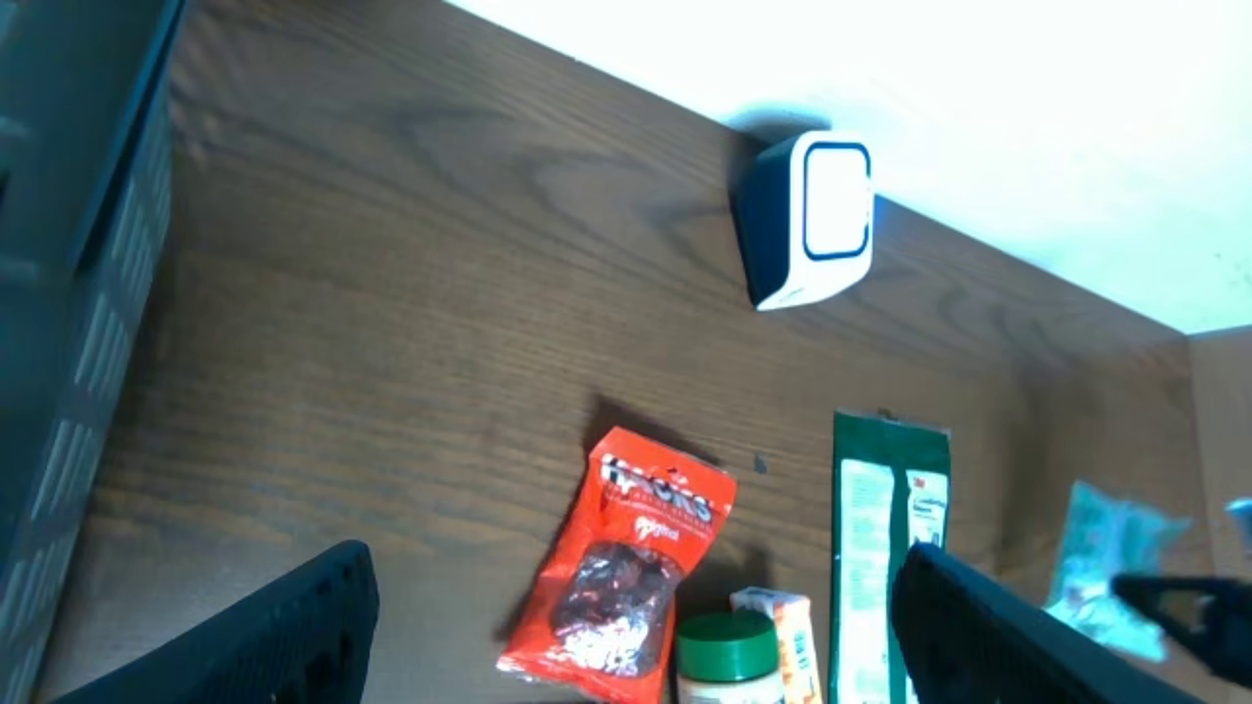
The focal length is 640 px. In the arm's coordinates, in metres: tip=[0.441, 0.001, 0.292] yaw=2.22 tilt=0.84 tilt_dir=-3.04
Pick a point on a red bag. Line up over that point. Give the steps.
Red bag: at (589, 644)
Where the gripper would land: (355, 519)
Offset right in the image ≈ 0.130 m
Offset up in the image ≈ -0.071 m
Image right, in the arm's axes = (cos(yaw), sin(yaw)) = (cos(2.22), sin(2.22)) = (-0.605, 0.797)
Image up, in the arm's axes = (-sin(yaw), cos(yaw)) = (-0.797, -0.605)
Move = offset right × image right + offset up × image up = 0.130 × (-0.605, 0.797) + (-0.071) × (-0.797, -0.605) = (-0.022, 0.147) m
Target = tip + move = (0.441, 0.001) + (-0.022, 0.147) = (0.419, 0.148) m
Distance to move = √((-0.022)² + 0.147²) = 0.149 m
Lined up before the move (within 0.02 m)? 0.149 ≥ 0.02, so no
